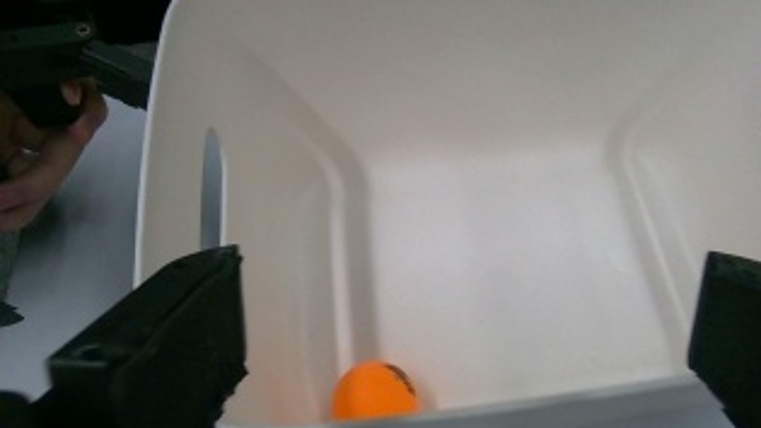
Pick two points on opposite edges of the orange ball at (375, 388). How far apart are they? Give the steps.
Physical size ≈ 3.7 cm
Opposite edges: (335, 392), (412, 386)
Apparent size = √((412 − 335)² + (392 − 386)²) = 77 px
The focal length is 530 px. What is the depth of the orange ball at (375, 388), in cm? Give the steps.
Distance = focal length × physical size / apparent size = 530 × 3.7 / 77 = 25.5 cm
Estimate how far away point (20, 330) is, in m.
0.285
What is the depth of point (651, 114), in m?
0.312
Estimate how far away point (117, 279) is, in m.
0.299
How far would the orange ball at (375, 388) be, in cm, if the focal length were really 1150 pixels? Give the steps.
Distance = focal length × physical size / apparent size = 1150 × 3.7 / 77 = 55.3 cm
